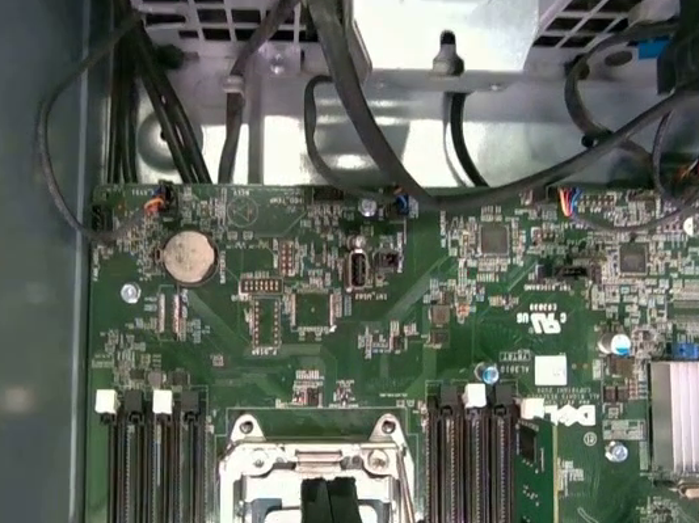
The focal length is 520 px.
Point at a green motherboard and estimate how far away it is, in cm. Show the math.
Pixel: (499, 334)
Endpoints: (89, 384), (651, 391)
Apparent span = √((651 - 89)² + (391 - 384)²) = 562 px
Real span ≈ 22.8 cm
Distance = focal length · real span / apparent span = 520 · 22.8 / 562 = 21.1 cm
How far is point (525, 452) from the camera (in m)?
0.193
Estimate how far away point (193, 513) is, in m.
0.202
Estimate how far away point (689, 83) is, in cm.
16.5
